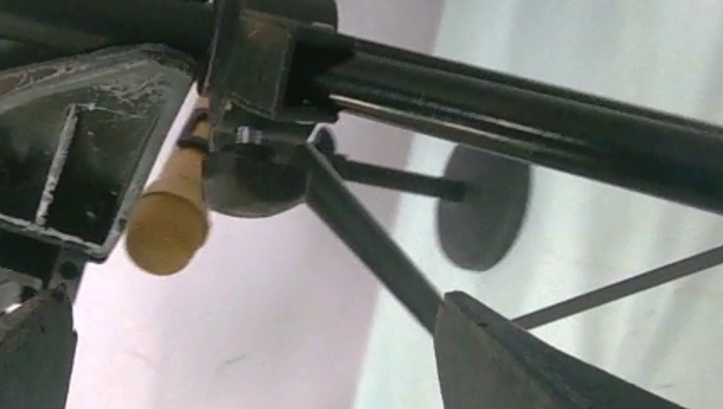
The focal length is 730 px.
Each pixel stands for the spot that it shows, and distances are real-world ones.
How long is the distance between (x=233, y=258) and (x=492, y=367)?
658 mm

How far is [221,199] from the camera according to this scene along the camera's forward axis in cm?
17.3

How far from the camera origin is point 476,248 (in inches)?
21.31

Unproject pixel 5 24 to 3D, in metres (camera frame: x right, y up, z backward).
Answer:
(-0.084, 0.043, -0.162)

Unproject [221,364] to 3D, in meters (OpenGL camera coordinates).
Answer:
(-0.152, -0.173, -0.771)

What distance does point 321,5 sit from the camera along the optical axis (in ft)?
0.579

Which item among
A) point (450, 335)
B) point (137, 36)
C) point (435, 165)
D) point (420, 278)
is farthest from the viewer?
point (435, 165)

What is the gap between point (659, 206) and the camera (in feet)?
1.320

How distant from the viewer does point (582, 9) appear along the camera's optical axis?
49.9 cm

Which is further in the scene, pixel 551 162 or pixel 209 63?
pixel 209 63

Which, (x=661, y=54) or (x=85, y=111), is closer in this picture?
(x=85, y=111)

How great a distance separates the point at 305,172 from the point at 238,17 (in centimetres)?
4.0

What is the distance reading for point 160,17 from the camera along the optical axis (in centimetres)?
16.8

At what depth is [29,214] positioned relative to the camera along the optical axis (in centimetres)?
20.5

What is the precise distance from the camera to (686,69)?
0.403 meters

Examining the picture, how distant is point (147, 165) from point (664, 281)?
0.936 feet

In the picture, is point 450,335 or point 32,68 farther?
point 32,68

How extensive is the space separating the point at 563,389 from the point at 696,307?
0.987ft

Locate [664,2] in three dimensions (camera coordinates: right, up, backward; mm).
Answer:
(165, 111, -427)

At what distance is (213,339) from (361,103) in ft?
2.128

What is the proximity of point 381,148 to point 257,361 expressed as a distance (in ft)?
0.870

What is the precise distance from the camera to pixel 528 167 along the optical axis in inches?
20.32

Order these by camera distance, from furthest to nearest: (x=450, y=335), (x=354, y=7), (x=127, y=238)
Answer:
(x=354, y=7)
(x=127, y=238)
(x=450, y=335)
